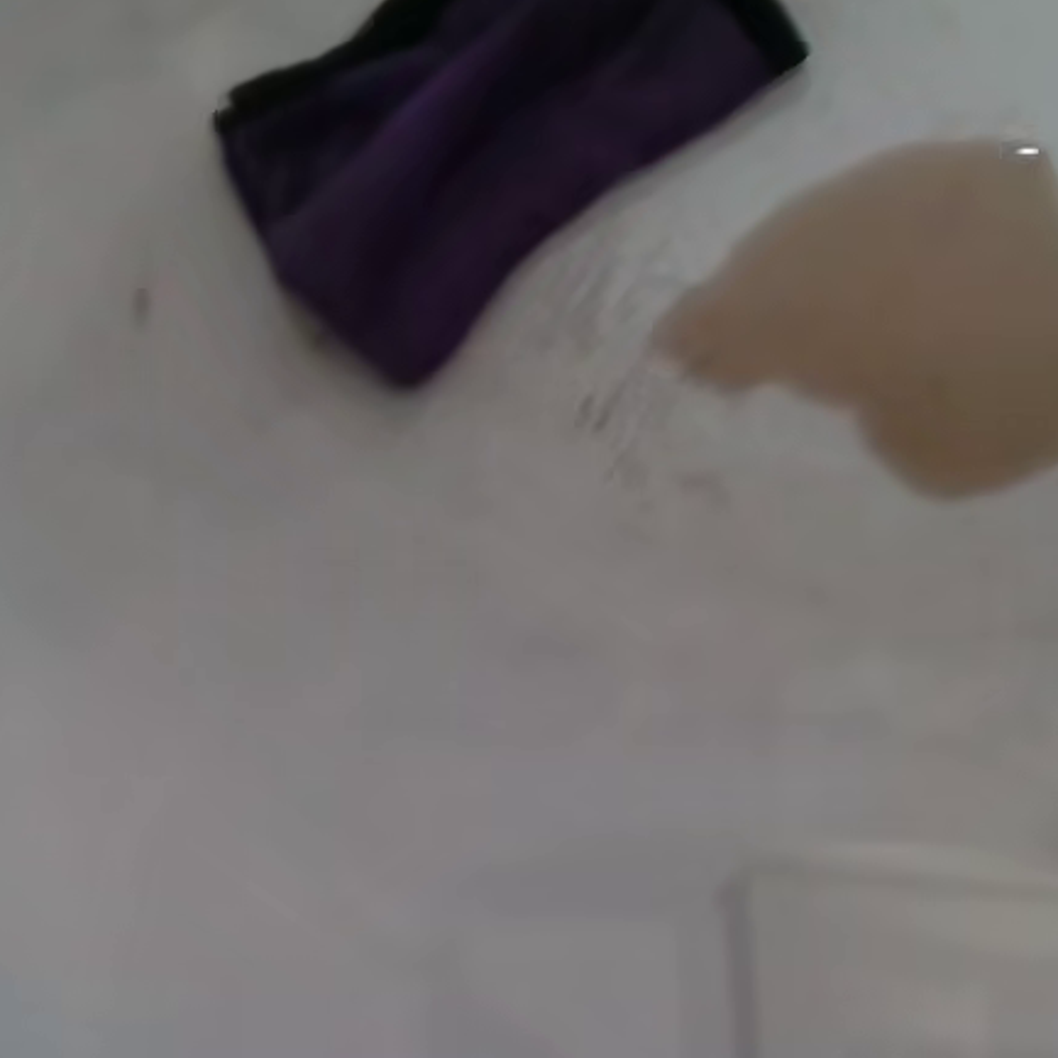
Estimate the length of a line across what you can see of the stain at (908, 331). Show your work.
Physical size ≈ 8.4 cm
Opposite edges: (810, 191), (1014, 481)
Size in the image = √((1014 - 810)² + (481 - 191)²) = 355 px
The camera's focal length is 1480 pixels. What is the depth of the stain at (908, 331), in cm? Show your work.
Depth = focal length · physical size / size in the image = 1480 · 8.4 / 355 = 35.0 cm
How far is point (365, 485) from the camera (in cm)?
34.6
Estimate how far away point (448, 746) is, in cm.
32.4
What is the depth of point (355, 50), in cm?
37.5
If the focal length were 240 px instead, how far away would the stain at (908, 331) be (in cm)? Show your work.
Depth = focal length · physical size / size in the image = 240 · 8.4 / 355 = 5.7 cm
